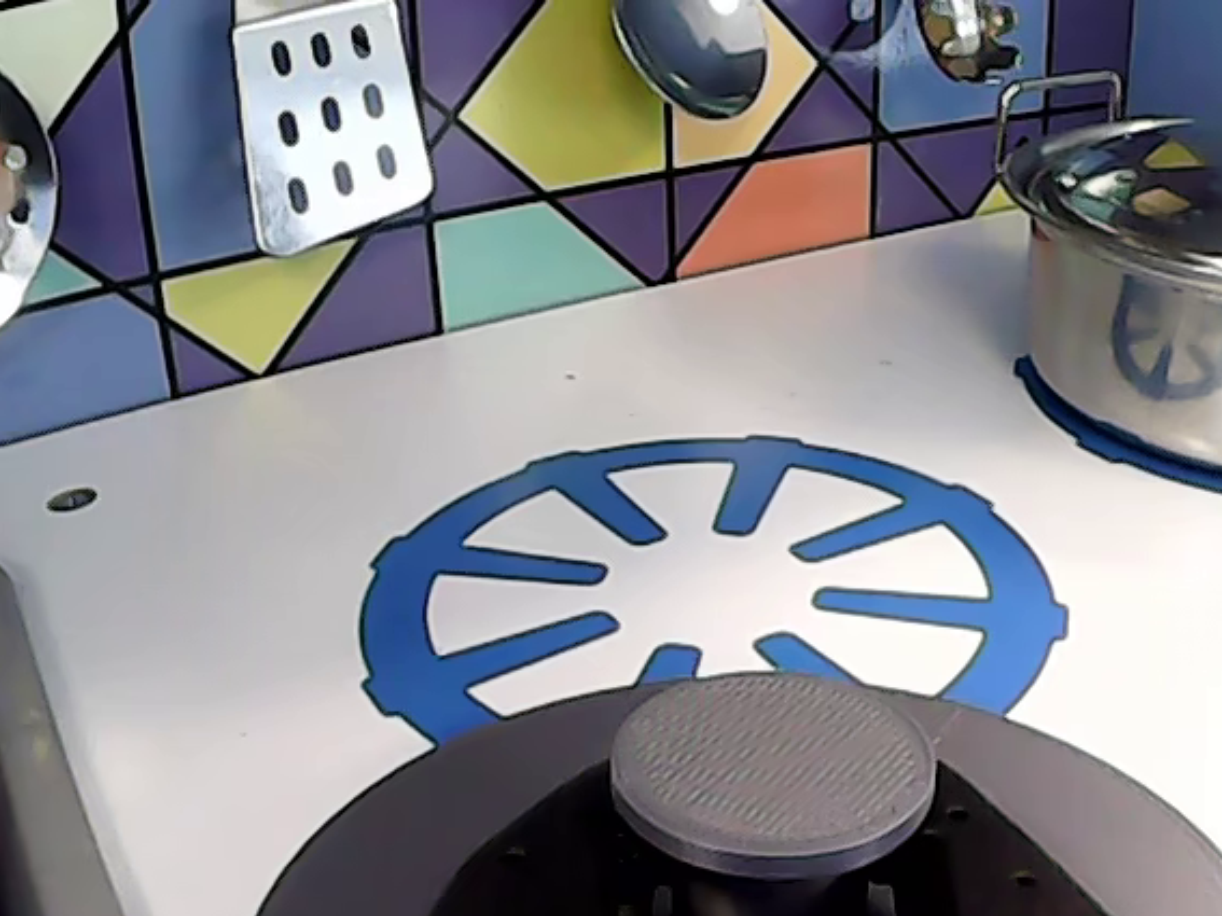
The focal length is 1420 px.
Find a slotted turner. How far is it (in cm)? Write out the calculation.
Location: (335, 149)
Edges: (243, 130), (416, 107)
Span in the image = sqrt((416 - 243)^2 + (130 - 107)^2) = 175 px
Physical span ≈ 3.1 cm
Distance = focal length * physical span / span in the image = 1420 * 3.1 / 175 = 25.2 cm
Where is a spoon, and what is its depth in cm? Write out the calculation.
Location: (699, 52)
Edges: (630, 60), (766, 60)
Span in the image = 766 - 630 = 136 px
Physical span ≈ 2.6 cm
Distance = focal length * physical span / span in the image = 1420 * 2.6 / 136 = 27.1 cm
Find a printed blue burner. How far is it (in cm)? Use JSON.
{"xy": [417, 684], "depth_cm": 17.0}
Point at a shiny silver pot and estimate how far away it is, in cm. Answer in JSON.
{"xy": [1201, 300], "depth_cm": 20.2}
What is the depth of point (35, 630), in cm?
18.5
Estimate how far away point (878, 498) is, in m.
0.214
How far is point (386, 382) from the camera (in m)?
0.262
